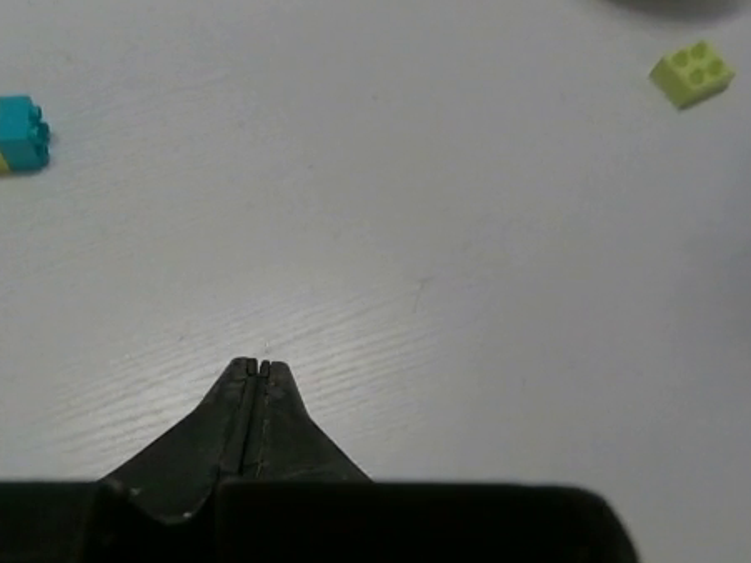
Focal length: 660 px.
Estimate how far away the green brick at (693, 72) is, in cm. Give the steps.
Physical size ≈ 4.1 cm
Edge pixels: (668, 97), (715, 53)
Apparent size = √((715 - 668)² + (97 - 53)²) = 64 px
Distance = focal length · physical size / apparent size = 660 · 4.1 / 64 = 42.3 cm
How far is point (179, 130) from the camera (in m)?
0.418
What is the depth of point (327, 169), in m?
0.412
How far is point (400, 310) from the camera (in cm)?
37.8
